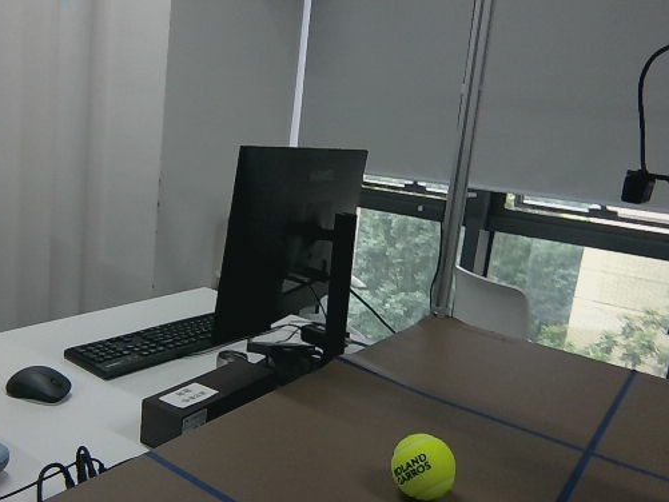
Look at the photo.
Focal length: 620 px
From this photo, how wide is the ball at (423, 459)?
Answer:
~0.068 metres
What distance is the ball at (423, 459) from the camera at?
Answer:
~0.652 metres
